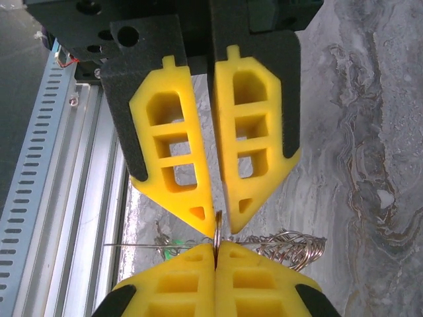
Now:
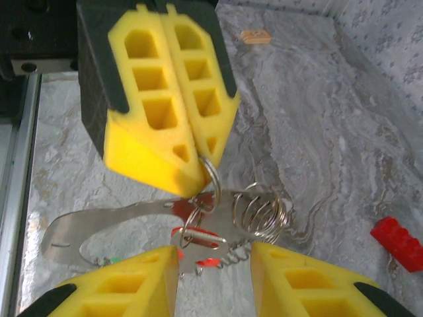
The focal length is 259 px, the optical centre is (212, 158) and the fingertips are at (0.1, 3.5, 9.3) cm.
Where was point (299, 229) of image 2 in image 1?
[396, 229]
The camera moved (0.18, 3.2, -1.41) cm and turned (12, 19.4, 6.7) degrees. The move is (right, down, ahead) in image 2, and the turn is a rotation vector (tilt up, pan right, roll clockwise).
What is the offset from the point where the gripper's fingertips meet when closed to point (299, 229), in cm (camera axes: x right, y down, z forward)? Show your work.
Match in image 1: (396, 229)
Lens distortion: small
Without the rotation = (396, 229) rotated by (-12, -19.4, -6.7) degrees = (303, 259)
Disparity in y = 259 − 229 = 30 px
Pixels from centre = 259 − 158 = 101 px
Depth = (focal length × move down − pixels from centre × move ahead) ÷ disparity = (259 × 3.2 − 101 × (-1.41)) ÷ 30 = (828.8 − (-142.41)) ÷ 30 = 971.21 ÷ 30 = 32.4 cm
Right of the camera = (x − centre x) × depth ÷ focal length = (299 − 212) × 32.4 ÷ 259 = 10.9 cm
Down from the camera = (y − centre y) × depth ÷ focal length = (229 − 158) × 32.4 ÷ 259 = 8.9 cm
From the fingertips = (right, down, depth) − fingertips = (10.9, 8.9, 32.4) − (0.1, 3.5, 9.3) = (10.8, 5.4, 23.1) cm
Is that point where the fingertips would close? no
